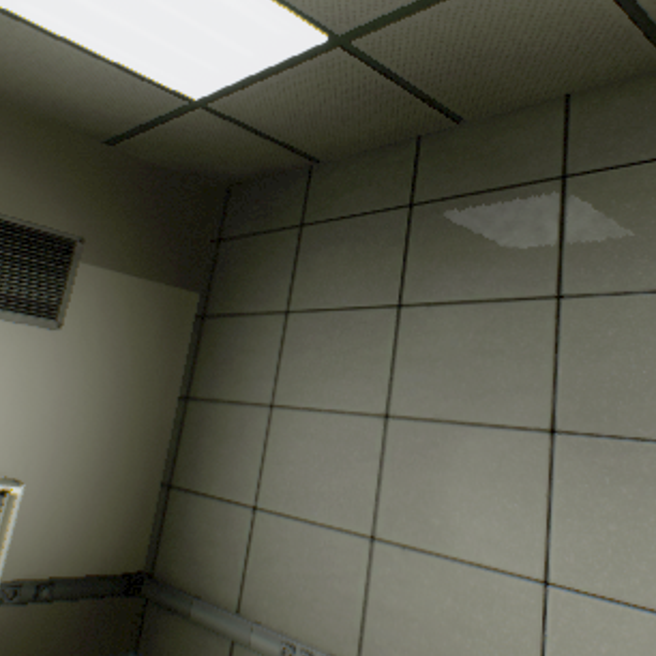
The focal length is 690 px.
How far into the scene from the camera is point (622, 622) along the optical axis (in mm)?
2173

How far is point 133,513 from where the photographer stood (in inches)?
165

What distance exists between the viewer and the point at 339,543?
10.3 feet

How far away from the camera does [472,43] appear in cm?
238

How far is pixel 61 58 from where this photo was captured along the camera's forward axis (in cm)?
303

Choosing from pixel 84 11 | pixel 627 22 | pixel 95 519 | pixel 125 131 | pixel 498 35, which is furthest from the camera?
pixel 95 519

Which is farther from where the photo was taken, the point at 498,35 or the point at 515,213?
the point at 515,213

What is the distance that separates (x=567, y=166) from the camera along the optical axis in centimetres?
257

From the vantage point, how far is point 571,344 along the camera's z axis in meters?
2.44

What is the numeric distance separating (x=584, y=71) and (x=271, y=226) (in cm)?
208

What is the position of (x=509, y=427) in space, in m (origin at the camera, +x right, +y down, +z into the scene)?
(0.69, 0.35, 2.59)

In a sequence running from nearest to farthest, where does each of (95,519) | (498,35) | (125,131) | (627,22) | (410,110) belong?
(627,22) < (498,35) < (410,110) < (125,131) < (95,519)

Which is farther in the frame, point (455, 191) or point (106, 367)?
point (106, 367)

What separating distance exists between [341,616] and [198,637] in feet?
3.35

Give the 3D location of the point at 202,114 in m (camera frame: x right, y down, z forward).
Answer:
(-0.61, -1.08, 3.39)

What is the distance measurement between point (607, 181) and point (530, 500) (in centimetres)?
119

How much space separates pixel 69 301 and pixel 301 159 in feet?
4.80

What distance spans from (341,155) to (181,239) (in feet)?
4.15

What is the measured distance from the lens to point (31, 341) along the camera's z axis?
3803 millimetres

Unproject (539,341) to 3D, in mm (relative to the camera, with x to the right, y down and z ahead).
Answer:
(804, 39, 2546)

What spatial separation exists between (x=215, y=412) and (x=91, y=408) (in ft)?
2.16

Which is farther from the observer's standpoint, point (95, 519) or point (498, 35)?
point (95, 519)

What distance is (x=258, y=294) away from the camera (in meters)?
3.97
